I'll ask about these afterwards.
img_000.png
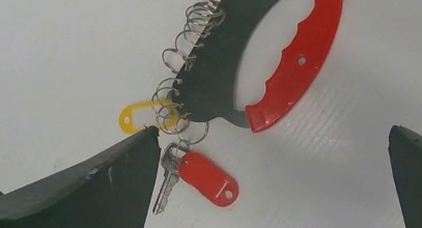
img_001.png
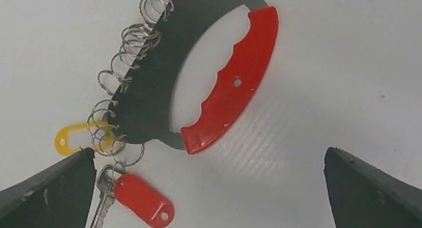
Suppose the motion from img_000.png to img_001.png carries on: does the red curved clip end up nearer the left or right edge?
left

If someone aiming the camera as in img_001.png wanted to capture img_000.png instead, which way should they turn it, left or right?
left

